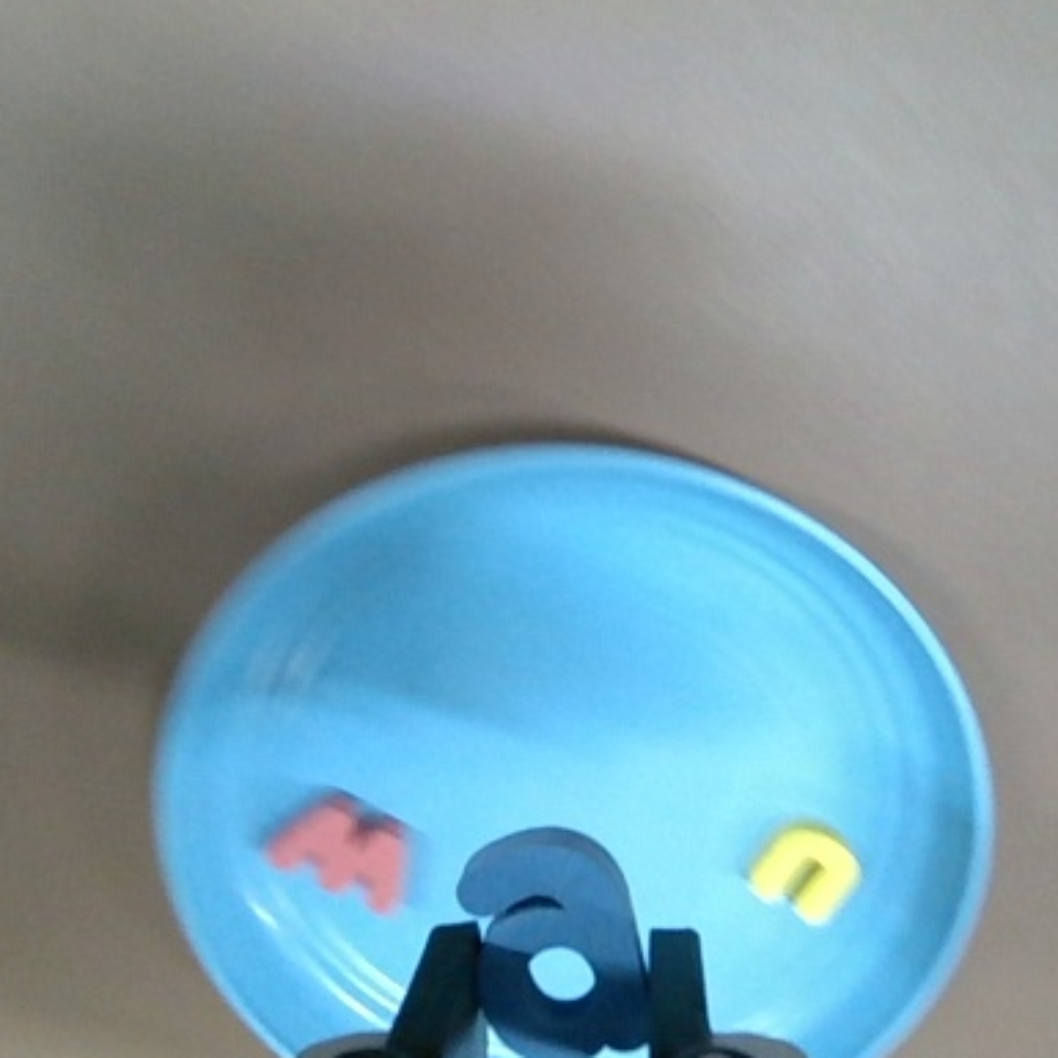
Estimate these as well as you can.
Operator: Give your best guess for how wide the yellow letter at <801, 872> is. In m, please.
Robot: Approx. 0.025 m.
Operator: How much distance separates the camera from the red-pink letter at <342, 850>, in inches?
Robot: Approx. 10.5 in.
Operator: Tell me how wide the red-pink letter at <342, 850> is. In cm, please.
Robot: Approx. 3.2 cm.
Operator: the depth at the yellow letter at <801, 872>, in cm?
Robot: Approx. 27.4 cm.
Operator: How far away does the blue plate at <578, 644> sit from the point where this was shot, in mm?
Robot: Approx. 256 mm.
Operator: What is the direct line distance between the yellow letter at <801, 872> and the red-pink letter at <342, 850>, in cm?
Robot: Approx. 11.7 cm.
